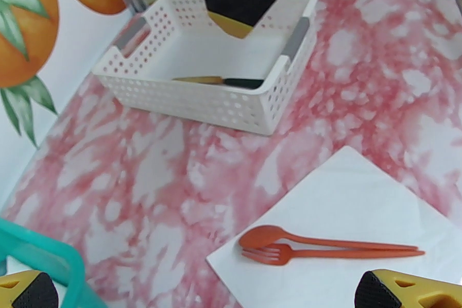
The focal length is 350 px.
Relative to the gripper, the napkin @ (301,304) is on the right.
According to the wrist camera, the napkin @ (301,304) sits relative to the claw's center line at 185 millimeters down.
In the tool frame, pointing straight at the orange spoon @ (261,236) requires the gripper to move down.
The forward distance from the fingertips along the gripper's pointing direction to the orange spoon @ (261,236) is 168 millimeters.
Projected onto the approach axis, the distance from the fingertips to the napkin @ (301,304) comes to 105 millimeters.
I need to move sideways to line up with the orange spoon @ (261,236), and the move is 67 millimeters right.
